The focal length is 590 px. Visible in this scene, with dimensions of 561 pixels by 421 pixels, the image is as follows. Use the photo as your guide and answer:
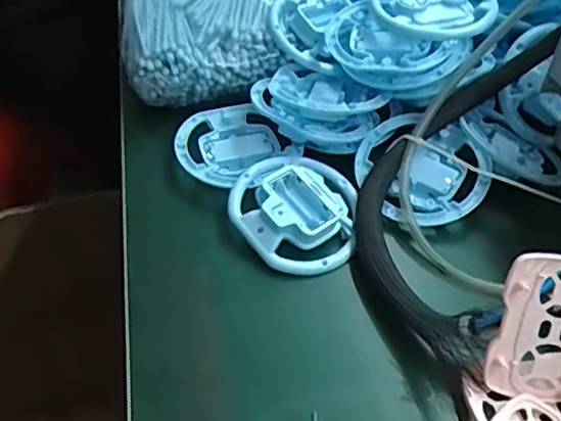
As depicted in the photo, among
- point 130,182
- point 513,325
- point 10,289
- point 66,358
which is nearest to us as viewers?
point 513,325

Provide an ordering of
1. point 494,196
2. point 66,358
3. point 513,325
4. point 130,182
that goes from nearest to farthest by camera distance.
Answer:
point 513,325 < point 494,196 < point 130,182 < point 66,358

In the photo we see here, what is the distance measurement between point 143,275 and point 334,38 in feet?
0.834

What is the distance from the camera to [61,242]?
2.837 ft

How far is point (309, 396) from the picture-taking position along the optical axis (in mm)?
361

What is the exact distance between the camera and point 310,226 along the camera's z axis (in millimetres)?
435

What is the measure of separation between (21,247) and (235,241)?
52.4 centimetres

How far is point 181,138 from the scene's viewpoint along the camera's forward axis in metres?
0.498

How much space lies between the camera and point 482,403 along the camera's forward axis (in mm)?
351

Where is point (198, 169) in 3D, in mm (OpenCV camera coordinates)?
(-66, -34, 482)

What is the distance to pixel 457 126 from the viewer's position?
1.637ft

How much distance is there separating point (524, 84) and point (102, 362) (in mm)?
884

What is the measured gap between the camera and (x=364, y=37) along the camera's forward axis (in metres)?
0.514

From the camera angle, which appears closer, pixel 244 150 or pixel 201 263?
pixel 201 263

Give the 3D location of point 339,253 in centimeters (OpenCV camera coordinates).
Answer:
(4.4, 3.2, 43.9)

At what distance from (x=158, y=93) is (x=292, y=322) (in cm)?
25.8

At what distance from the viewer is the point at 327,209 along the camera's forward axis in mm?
445

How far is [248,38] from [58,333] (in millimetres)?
702

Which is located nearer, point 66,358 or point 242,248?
point 242,248

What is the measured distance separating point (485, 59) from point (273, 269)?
26.9cm

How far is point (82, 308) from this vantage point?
39.40 inches

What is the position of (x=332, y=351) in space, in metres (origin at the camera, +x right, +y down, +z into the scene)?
(0.034, 0.092, 0.388)

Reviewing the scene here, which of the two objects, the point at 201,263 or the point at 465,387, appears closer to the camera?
the point at 465,387
